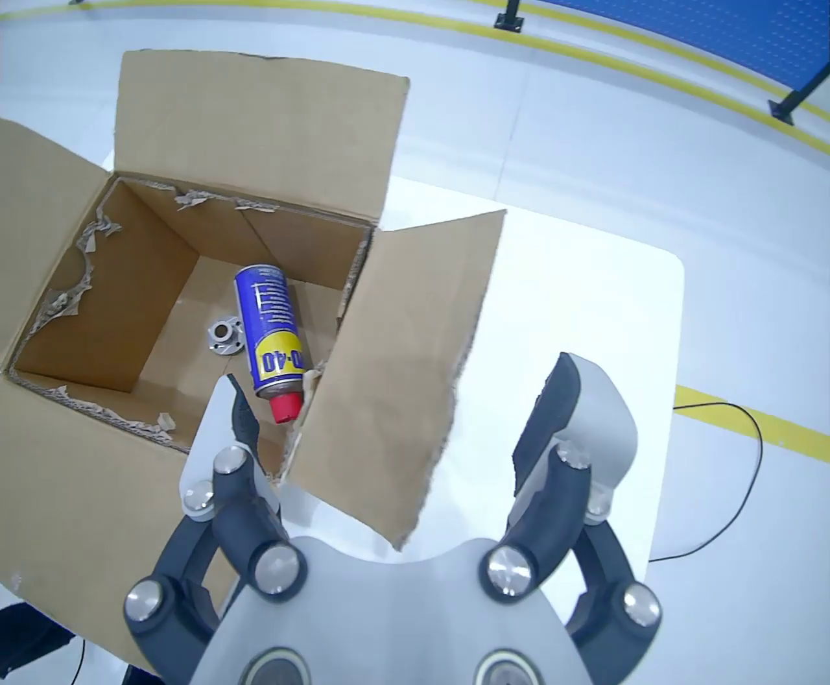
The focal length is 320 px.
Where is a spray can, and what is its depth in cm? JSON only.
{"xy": [266, 312], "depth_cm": 37.4}
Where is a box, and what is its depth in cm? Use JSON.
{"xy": [243, 160], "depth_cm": 30.0}
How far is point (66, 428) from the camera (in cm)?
23.3
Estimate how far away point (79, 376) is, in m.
0.326
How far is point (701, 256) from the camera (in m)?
1.154
